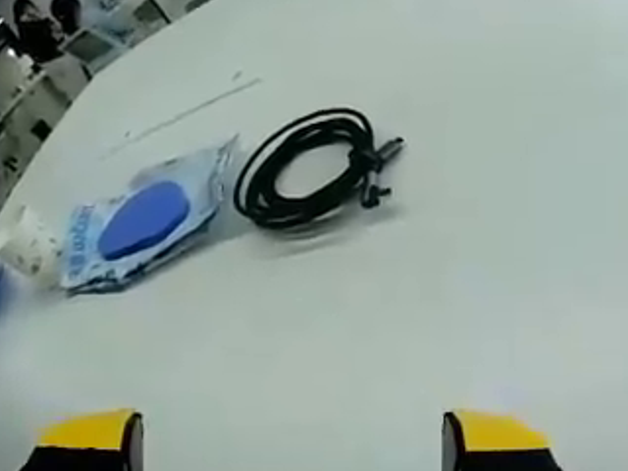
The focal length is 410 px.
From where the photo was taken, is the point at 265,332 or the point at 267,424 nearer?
the point at 267,424

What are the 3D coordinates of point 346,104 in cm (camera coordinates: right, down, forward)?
(2.8, -10.8, 33.3)

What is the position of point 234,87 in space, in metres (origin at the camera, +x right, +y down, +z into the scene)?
(-0.092, -0.176, 0.463)

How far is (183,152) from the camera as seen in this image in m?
0.42

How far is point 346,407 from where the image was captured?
18.4 cm

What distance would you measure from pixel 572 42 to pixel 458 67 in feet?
0.33

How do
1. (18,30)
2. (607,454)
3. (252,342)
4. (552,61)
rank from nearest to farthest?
(607,454) < (252,342) < (552,61) < (18,30)

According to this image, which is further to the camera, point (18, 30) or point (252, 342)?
point (18, 30)

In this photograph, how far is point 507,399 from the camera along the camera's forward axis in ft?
0.50

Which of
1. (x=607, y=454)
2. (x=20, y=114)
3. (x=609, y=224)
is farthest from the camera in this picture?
(x=20, y=114)

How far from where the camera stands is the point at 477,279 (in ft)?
0.63

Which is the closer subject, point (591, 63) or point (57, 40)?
point (591, 63)

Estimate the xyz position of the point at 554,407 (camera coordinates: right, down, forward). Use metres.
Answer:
(0.100, 0.071, 0.140)

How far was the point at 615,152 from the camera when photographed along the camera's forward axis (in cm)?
19.0

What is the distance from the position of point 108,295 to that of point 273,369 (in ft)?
0.64

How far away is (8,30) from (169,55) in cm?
521.0

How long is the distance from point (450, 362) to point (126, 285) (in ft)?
0.88

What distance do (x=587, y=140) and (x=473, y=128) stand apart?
0.08m

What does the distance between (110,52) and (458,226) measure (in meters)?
3.17

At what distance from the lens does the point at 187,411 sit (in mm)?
221

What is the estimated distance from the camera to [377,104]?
1.024ft

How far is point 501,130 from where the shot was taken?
0.24 metres

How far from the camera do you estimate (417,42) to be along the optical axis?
0.34m
